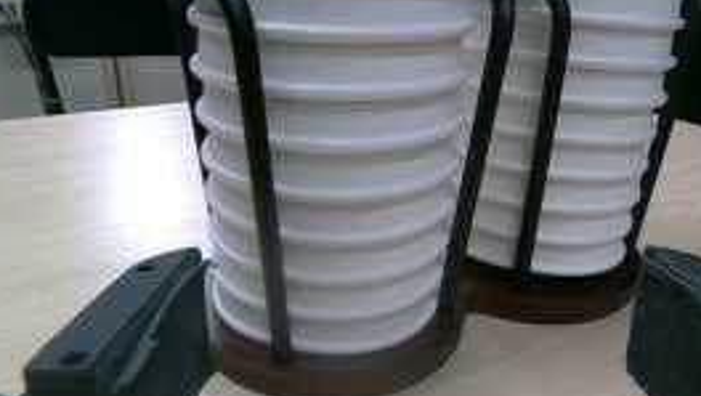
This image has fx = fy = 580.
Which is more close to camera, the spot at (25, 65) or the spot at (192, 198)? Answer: the spot at (192, 198)
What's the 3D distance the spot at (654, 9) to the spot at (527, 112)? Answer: 5.4 centimetres
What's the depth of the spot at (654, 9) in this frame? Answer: 20.1 centimetres
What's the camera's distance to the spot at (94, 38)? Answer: 98.5 centimetres
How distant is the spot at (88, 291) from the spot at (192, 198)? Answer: 10.3 centimetres
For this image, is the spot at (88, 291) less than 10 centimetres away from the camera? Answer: no
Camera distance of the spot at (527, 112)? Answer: 21.2 centimetres
